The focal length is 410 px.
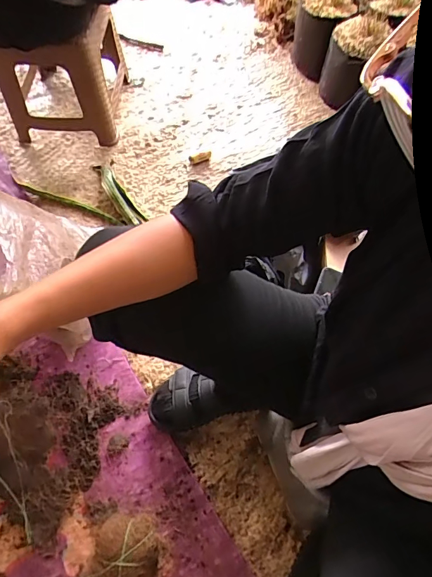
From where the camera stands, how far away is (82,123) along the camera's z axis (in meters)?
0.950

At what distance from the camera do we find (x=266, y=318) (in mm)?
493

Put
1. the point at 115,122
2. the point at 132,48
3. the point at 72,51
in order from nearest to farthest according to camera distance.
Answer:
the point at 72,51 < the point at 115,122 < the point at 132,48

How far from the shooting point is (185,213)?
380 mm

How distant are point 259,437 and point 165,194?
569 millimetres

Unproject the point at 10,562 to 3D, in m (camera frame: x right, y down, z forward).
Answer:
(-0.322, 0.429, 0.635)

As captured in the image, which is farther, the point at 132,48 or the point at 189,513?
the point at 132,48

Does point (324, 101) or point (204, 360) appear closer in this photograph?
point (204, 360)

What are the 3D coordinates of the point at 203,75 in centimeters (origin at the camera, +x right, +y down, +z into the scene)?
(-3.6, -59.1, 112.8)

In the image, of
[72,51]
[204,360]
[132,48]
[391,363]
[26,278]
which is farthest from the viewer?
[132,48]

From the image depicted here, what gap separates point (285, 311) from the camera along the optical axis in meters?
0.505

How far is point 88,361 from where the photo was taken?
785 millimetres

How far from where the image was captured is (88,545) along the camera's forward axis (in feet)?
2.133

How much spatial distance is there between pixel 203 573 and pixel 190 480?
133 millimetres

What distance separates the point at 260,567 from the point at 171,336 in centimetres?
43.5

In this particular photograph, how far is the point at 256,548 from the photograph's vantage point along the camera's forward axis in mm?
649

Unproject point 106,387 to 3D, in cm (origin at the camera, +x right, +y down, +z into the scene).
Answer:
(-20.5, 18.5, 76.1)

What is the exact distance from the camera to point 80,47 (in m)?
0.831

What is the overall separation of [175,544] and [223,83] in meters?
1.079

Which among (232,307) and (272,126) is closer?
(232,307)

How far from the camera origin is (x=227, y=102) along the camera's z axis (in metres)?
1.080

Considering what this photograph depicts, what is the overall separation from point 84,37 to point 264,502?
0.954 m

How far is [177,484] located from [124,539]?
12.3 centimetres
